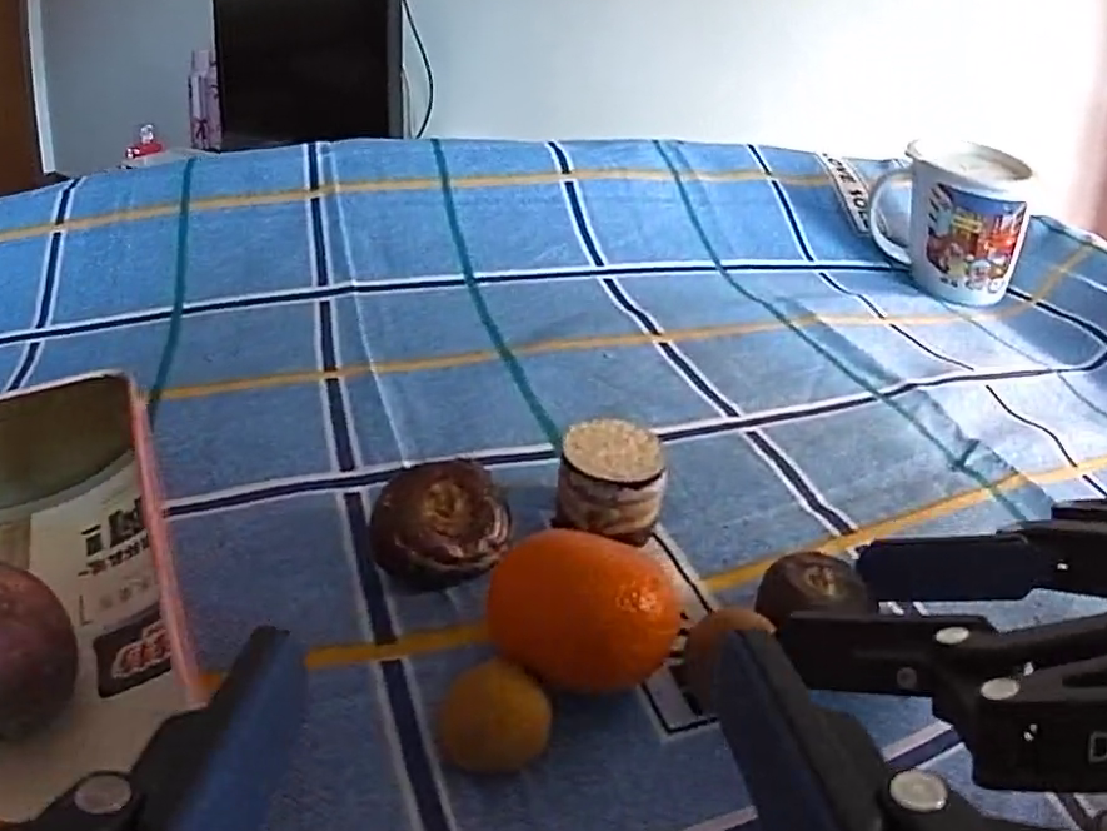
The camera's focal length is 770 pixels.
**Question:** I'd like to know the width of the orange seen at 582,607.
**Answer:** 4.6 cm.

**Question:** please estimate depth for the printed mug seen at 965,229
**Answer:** 41.7 cm.

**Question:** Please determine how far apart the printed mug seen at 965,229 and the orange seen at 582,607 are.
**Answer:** 41.2 cm.

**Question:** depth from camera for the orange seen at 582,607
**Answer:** 16.8 cm.

